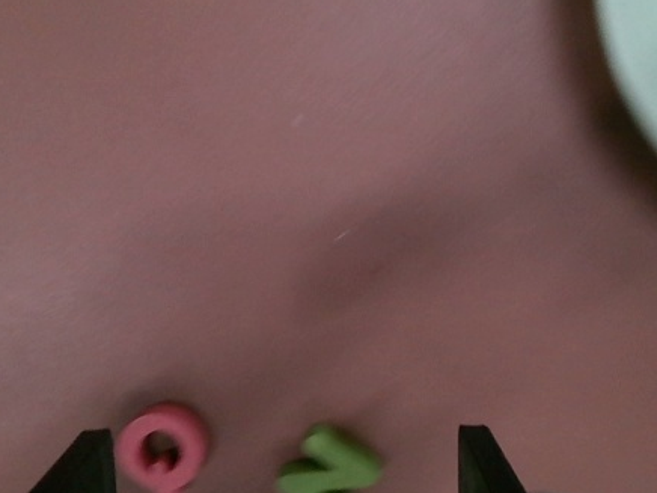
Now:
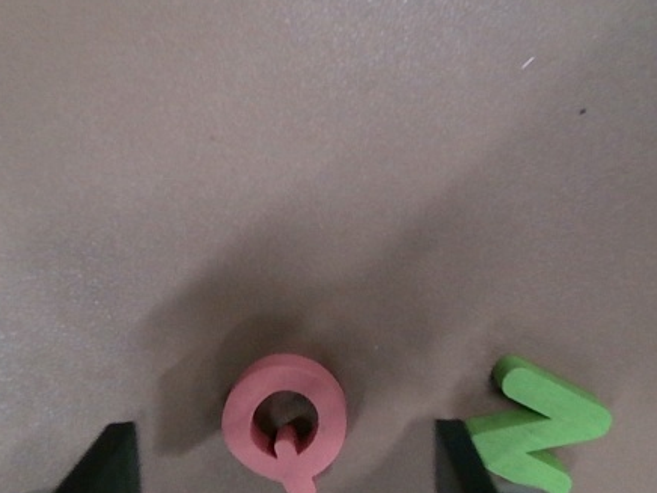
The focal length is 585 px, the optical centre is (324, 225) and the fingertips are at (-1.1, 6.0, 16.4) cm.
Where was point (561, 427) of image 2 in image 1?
[342, 476]
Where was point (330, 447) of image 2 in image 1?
[190, 471]
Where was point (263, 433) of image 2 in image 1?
[146, 456]
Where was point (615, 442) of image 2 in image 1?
[385, 489]
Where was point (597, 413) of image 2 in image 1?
[370, 469]
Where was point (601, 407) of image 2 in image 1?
[376, 465]
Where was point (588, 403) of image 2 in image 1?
[365, 461]
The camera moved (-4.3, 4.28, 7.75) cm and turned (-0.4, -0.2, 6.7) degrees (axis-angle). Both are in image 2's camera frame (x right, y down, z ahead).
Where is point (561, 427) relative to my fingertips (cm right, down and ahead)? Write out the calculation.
Match in image 1: (342, 476)
Lens distortion: small
Corrected for the turn = (342, 476) rotated by (0.4, 0.2, -6.7) degrees = (373, 467)
Shift in x = 373 - 561 = -188 px
Pixels from centre = 373 - 324 = 49 px
Depth = (focal length * move right - pixels from centre * move ahead) / shift = (585 * (-4.3) - 49 * 7.75) / (-188) = (-2515.5 - 379.75) / (-188) = -2895.25 / (-188) = 15.4 cm
Right of the camera = (x - centre x) * depth / focal length = (561 - 324) * 15.4 / 585 = 6.2 cm
Down from the camera = (y - centre y) * depth / focal length = (427 - 225) * 15.4 / 585 = 5.3 cm
Offset = (right, down, depth) - fingertips = (6.2, 5.3, 15.4) - (-1.1, 6.0, 16.4) = (7.3, -0.7, -1.0) cm
Between the fingers? no
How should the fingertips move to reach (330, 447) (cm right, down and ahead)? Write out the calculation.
Match in image 1: (190, 471)
Lens distortion: small
Corrected for the turn = (190, 471) rotated by (0.4, 0.2, -6.7) degrees = (222, 480)
Shift in x = 222 - 330 = -108 px
Pixels from centre = 222 - 324 = -102 px
Depth = (focal length * move right - pixels from centre * move ahead) / shift = (585 * (-4.3) - (-102) * 7.75) / (-108) = (-2515.5 - (-790.5)) / (-108) = -1725 / (-108) = 16.0 cm
Right of the camera = (x - centre x) * depth / focal length = (330 - 324) * 16.0 / 585 = 0.2 cm
Down from the camera = (y - centre y) * depth / focal length = (447 - 225) * 16.0 / 585 = 6.1 cm
Offset = (right, down, depth) - fingertips = (0.2, 6.1, 16.0) - (-1.1, 6.0, 16.4) = (1.3, 0.1, -0.4) cm
Between the fingers? yes
